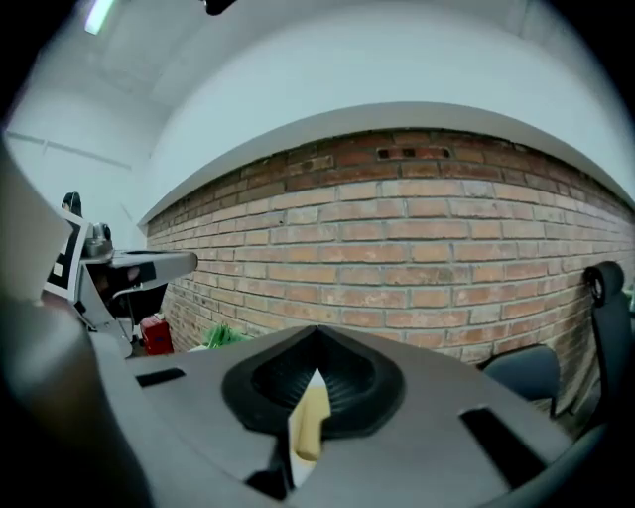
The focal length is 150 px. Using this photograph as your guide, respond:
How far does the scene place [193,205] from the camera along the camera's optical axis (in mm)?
697

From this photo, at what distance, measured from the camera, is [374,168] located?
0.378 m

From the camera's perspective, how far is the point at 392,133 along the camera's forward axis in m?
0.356

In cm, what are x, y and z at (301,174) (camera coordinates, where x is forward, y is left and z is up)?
(45.7, 5.5, 25.8)

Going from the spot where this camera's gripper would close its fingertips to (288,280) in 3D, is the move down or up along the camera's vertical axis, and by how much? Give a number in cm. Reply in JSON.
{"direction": "down", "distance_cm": 3.3}

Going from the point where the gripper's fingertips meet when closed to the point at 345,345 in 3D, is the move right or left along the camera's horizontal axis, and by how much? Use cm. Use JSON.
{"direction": "right", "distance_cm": 2.3}

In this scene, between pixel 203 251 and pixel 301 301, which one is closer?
pixel 301 301

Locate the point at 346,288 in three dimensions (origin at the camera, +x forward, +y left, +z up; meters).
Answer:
(0.397, -0.079, -0.097)

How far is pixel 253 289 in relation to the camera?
505 mm

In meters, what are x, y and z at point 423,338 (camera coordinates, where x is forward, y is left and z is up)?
(0.317, -0.279, -0.229)

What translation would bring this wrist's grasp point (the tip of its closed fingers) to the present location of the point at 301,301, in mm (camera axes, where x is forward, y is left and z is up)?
(332, 43, -94)

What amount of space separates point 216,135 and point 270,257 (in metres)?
0.534

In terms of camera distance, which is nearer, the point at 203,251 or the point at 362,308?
the point at 362,308

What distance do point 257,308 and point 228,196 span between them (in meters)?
0.483

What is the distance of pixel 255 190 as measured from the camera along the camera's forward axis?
52.3 centimetres

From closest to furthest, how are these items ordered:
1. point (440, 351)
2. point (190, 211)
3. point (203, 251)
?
point (440, 351), point (203, 251), point (190, 211)

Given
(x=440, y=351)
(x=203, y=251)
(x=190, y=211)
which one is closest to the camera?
(x=440, y=351)

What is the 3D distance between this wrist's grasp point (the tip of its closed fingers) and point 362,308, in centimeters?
31.6

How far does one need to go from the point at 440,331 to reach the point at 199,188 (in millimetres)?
1204

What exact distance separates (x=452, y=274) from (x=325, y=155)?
0.500m

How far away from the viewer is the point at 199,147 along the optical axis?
474 mm

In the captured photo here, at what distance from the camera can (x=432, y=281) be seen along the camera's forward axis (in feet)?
1.055

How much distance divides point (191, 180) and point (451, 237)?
0.993m

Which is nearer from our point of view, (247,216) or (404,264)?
(404,264)

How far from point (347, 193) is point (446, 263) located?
324 millimetres

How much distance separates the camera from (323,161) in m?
0.431

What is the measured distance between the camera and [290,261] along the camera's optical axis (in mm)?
457
